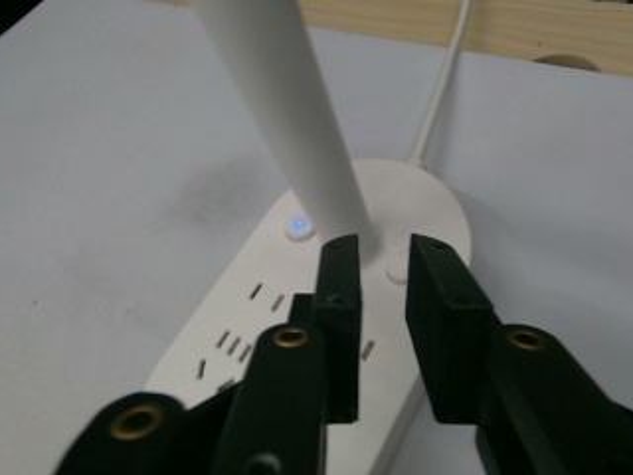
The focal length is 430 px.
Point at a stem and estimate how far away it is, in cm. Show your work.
Location: (287, 109)
Endpoints: (265, 139), (331, 105)
Size in the image = sqrt((331 - 265)**2 + (139 - 105)**2) = 74 px
Physical size ~ 2.0 cm
Distance from the camera = focal length * physical size / size in the image = 430 * 2.0 / 74 = 11.6 cm
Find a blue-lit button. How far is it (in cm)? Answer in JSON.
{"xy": [297, 228], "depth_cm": 19.2}
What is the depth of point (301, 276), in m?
0.181
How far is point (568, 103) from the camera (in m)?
0.227
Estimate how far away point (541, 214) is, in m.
0.201
